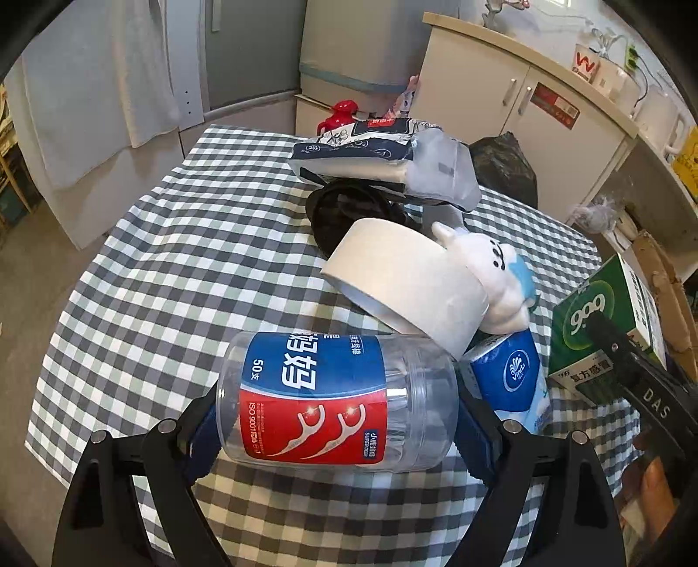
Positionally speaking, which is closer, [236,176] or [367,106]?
[236,176]

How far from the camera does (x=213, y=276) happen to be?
16.9cm

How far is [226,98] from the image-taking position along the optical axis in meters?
0.837

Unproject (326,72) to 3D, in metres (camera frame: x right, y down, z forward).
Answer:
(-0.047, -0.912, 0.795)

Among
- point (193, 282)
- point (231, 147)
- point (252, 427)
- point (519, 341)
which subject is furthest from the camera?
point (231, 147)

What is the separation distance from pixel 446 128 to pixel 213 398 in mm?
1004

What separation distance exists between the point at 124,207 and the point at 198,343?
3.730 feet

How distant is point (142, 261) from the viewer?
0.554 feet

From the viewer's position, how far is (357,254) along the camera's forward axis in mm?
107

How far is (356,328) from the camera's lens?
0.535ft

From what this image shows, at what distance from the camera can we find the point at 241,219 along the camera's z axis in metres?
0.199

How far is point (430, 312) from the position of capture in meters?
0.100

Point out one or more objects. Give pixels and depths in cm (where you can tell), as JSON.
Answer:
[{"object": "white plush toy", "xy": [493, 271], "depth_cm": 11.2}, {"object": "blue tissue pack", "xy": [510, 371], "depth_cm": 12.2}, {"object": "clear floss-pick jar", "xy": [336, 399]}, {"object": "checked table", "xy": [183, 271], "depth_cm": 16.8}, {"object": "wipes pack", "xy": [379, 152], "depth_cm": 12.1}, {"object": "white tape roll", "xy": [410, 284], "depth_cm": 10.0}]

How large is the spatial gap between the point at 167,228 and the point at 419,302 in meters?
0.203

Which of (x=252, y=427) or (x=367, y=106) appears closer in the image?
(x=252, y=427)

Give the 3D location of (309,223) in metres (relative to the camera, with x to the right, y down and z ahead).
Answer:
(-0.023, -0.060, 0.205)

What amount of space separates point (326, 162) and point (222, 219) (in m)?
0.102

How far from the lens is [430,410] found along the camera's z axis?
0.083m
